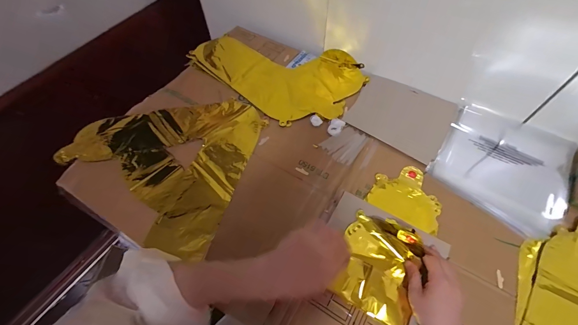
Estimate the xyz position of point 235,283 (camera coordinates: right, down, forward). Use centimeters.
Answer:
(-7.0, 16.0, 37.4)

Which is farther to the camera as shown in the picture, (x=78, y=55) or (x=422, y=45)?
(x=78, y=55)

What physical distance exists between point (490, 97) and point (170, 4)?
994mm

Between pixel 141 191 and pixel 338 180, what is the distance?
375mm

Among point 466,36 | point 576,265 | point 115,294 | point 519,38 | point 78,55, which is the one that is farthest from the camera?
point 78,55

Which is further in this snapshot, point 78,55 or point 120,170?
point 78,55

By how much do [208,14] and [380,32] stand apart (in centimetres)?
63.7

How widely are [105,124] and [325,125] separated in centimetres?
48.0

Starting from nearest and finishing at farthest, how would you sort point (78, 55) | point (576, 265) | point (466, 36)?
point (576, 265), point (466, 36), point (78, 55)

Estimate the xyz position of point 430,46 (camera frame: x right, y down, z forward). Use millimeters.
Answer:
(311, -253, 622)

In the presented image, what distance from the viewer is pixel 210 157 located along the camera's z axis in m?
0.57

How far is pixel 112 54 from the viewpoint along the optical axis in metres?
0.88

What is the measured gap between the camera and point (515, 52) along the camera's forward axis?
535 mm

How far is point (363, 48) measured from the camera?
65.4 cm

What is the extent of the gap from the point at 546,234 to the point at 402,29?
1.530 ft

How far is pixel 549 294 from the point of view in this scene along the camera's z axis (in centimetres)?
42.8

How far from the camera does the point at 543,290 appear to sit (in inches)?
17.02

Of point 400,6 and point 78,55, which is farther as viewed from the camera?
point 78,55

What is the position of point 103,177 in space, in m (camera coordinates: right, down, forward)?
(-0.362, 0.030, 0.556)

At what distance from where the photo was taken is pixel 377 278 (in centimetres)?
43.2

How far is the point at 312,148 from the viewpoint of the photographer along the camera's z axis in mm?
577

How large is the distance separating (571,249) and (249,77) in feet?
2.29

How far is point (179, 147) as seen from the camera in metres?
0.58
